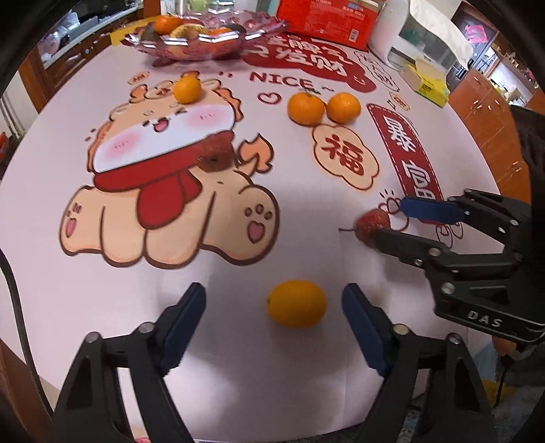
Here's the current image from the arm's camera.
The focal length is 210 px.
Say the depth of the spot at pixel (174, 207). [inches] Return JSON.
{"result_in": 5.9}
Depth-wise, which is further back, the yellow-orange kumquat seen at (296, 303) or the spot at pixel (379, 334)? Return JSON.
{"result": "yellow-orange kumquat seen at (296, 303)"}
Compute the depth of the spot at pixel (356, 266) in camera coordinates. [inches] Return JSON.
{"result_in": 6.2}
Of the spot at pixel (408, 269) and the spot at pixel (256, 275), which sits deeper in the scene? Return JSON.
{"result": "spot at pixel (408, 269)"}
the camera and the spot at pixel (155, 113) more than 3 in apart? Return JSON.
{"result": true}
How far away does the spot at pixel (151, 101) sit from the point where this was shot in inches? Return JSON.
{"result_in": 7.4}
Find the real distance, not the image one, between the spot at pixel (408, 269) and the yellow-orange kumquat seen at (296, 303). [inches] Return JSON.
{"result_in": 5.0}
